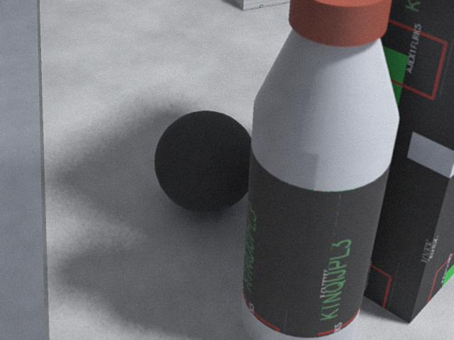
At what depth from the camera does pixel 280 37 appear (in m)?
0.502

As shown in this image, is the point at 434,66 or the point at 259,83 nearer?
the point at 434,66

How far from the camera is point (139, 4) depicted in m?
0.530

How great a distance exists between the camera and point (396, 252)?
0.307 m

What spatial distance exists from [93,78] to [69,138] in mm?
58

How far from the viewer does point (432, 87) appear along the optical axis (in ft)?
0.845

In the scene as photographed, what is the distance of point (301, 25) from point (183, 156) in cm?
12.6

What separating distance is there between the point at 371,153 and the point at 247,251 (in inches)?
2.85

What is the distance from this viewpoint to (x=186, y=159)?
0.341 meters

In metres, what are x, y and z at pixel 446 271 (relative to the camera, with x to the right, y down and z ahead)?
(0.094, 0.043, 0.331)

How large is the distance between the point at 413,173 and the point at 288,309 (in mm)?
68

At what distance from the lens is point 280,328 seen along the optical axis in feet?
0.975

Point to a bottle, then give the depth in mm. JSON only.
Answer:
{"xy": [318, 172], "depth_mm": 245}

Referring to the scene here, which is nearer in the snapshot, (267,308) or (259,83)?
(267,308)

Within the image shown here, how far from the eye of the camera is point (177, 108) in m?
0.437

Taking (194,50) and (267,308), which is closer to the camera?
(267,308)

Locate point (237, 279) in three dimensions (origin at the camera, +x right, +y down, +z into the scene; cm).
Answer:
(0.5, 4.8, 34.0)

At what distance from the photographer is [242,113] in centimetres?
43.5
